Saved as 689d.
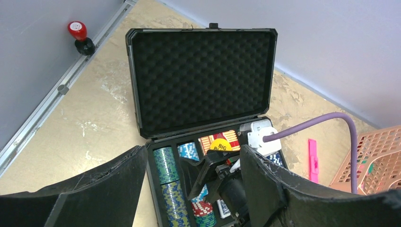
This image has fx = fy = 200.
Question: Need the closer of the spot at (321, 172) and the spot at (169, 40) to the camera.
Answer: spot at (169, 40)

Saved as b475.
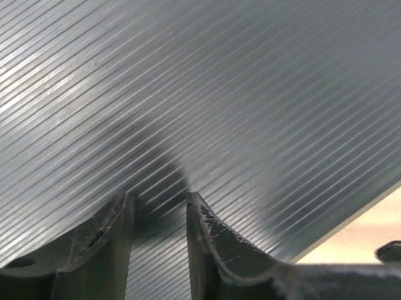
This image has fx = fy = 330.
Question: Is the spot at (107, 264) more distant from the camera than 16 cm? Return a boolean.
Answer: false

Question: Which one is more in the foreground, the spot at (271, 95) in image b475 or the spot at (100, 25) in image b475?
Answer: spot at (100, 25) in image b475

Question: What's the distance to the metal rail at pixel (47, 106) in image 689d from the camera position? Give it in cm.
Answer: 43.0

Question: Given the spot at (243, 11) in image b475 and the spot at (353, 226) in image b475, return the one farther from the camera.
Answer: spot at (353, 226) in image b475

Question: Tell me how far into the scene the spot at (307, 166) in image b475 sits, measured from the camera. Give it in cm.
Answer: 16.7

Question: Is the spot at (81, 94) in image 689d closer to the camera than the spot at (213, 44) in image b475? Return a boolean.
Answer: false

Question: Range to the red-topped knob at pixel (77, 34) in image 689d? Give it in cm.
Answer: 44.3

